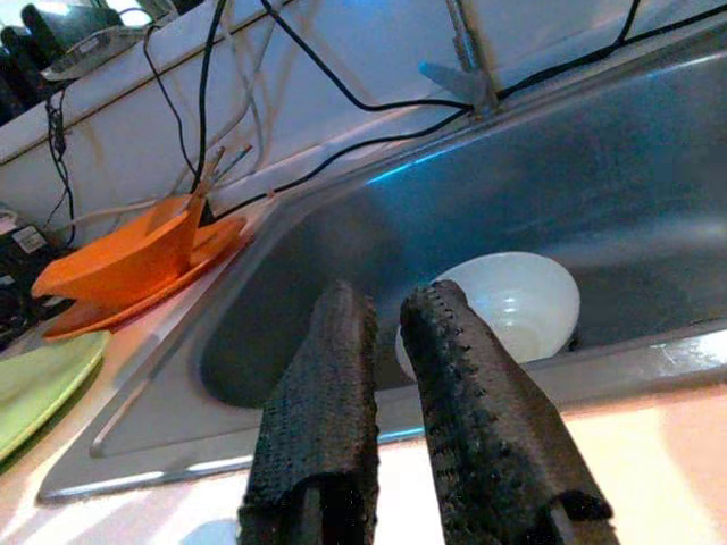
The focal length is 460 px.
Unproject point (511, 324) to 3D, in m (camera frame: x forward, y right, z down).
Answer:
(0.401, 0.133, 0.052)

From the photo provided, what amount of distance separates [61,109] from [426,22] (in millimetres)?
491

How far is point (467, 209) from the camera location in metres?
0.504

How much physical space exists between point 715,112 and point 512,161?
0.173m

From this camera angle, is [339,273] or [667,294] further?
[339,273]

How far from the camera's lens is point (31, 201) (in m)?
0.721

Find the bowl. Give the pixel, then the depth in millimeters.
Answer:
(510, 302), 412 millimeters

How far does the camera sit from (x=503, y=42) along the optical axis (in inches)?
20.12

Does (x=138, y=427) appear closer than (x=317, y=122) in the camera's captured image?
Yes

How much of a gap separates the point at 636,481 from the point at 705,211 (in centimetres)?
42.0

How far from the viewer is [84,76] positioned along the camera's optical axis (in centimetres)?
57.8

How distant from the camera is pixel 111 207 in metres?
0.696

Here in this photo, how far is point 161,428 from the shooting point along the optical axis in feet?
0.776

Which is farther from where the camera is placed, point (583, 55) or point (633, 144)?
point (583, 55)

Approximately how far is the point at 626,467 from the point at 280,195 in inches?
20.60

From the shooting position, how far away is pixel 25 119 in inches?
25.16

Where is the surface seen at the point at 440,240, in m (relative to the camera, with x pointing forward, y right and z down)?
(0.523, 0.090, -0.030)

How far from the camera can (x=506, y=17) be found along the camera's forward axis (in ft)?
1.631
